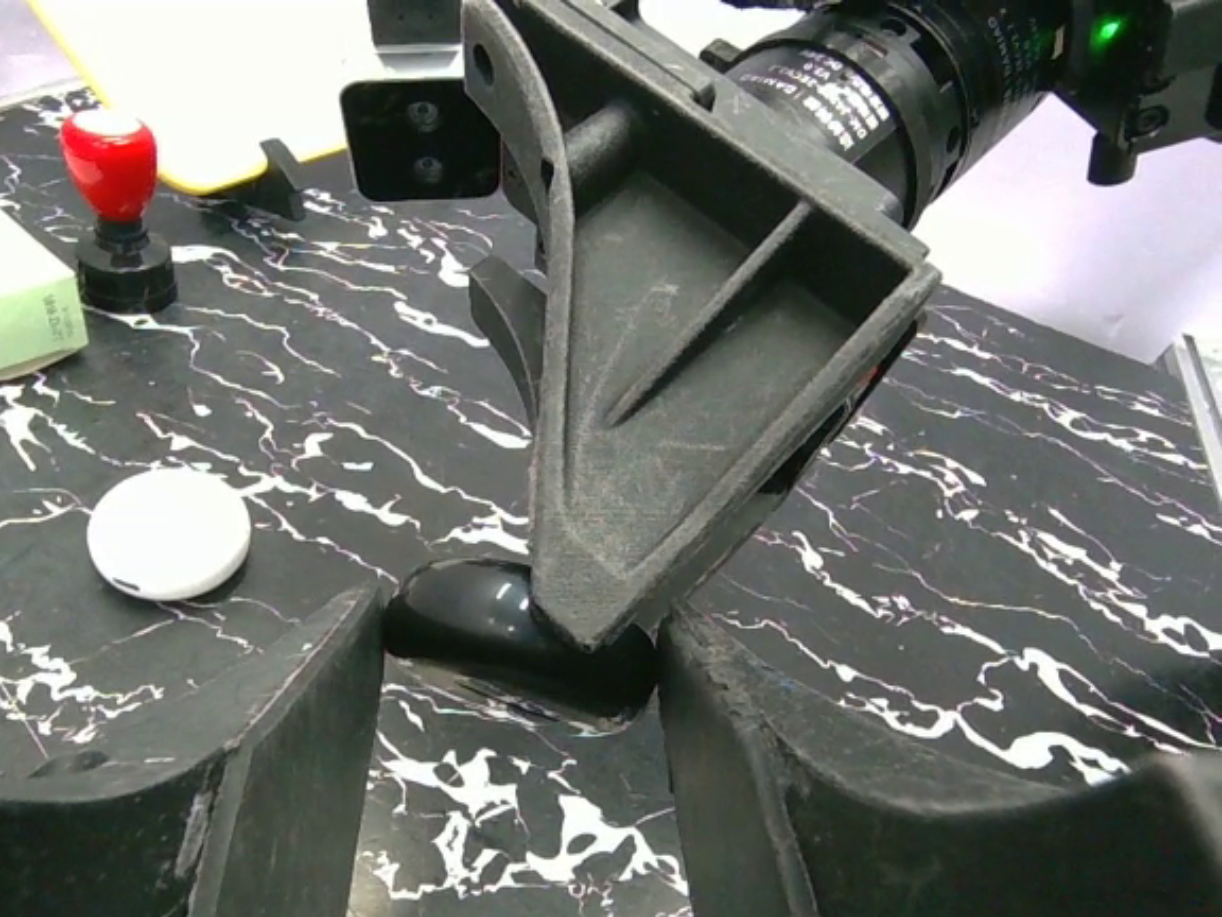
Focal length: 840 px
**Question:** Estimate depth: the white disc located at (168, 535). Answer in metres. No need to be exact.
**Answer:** 0.27 metres

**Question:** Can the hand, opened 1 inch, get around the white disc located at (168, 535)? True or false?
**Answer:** False

